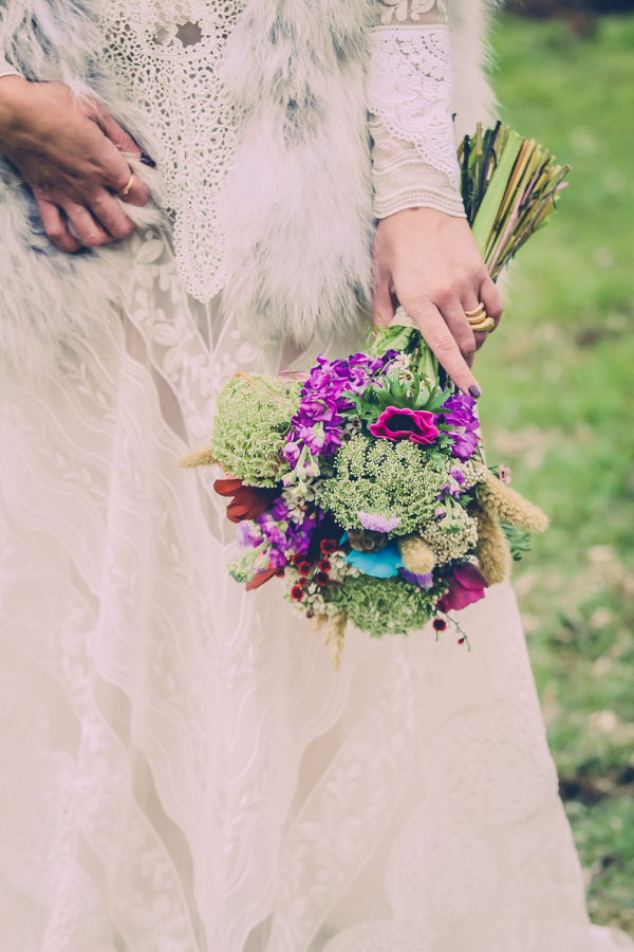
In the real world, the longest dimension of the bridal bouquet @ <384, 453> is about 438 mm.
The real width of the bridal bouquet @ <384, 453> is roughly 289 mm.
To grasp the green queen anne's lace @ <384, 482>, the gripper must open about 97 mm.
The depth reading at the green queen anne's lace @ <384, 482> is 926 mm.
